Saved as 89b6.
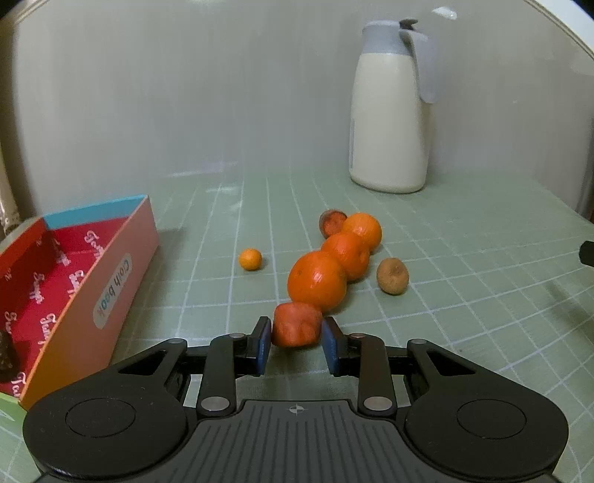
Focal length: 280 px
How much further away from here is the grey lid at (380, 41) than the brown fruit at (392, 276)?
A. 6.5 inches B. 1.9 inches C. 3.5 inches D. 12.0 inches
C
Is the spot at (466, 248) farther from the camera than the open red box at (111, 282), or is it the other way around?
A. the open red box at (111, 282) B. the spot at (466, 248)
B
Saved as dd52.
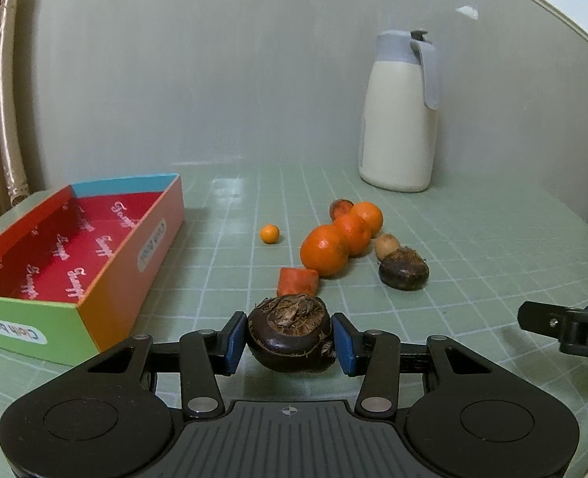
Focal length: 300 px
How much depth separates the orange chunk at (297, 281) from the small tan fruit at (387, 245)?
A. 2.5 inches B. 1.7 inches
B
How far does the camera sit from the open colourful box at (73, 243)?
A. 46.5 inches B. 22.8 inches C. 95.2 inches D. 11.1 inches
D
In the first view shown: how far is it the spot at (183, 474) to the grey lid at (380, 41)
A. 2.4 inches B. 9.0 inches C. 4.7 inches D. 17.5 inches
D
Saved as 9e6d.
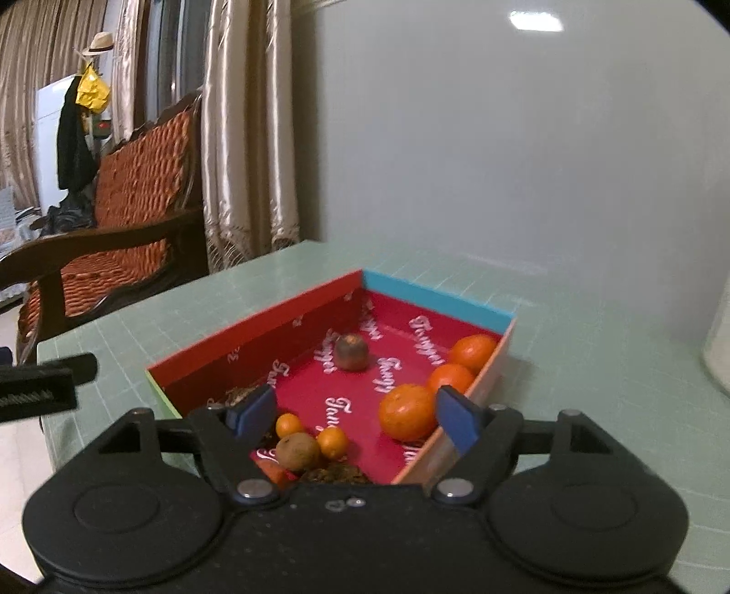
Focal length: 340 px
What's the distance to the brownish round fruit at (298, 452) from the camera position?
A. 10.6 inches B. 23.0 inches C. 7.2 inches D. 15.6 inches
C
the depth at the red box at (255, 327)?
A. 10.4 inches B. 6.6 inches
A
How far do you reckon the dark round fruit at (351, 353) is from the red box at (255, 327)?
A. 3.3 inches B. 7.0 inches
A
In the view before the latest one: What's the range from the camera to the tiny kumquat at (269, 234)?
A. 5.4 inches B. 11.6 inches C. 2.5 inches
B
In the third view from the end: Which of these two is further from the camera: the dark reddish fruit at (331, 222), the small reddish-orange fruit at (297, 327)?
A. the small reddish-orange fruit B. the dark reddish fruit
B
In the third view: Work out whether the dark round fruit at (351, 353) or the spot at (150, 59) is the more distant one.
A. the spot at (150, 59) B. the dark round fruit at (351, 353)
A
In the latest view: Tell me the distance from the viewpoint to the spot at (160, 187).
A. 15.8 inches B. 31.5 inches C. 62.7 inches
B
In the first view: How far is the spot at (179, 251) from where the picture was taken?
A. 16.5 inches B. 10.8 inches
B
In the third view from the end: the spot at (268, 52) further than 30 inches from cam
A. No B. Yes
A
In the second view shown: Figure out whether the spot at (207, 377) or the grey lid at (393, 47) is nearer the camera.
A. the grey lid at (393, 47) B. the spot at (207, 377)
B
